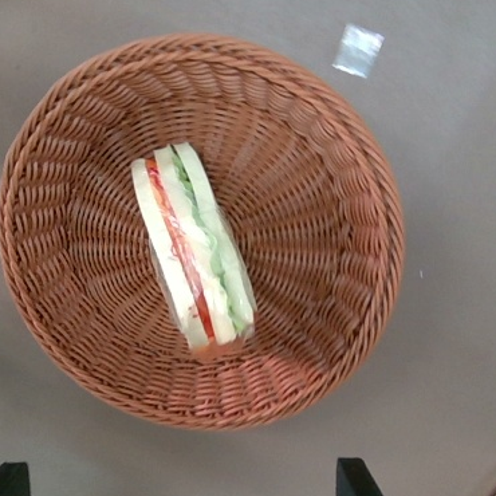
Left/right direction to push the sandwich seen at (197,259) to the basket seen at (296,165): right.
best vertical move in the frame to get closer to the sandwich seen at (197,259): up
Vertical direction of the sandwich seen at (197,259) from the basket seen at (296,165) in the frame: down
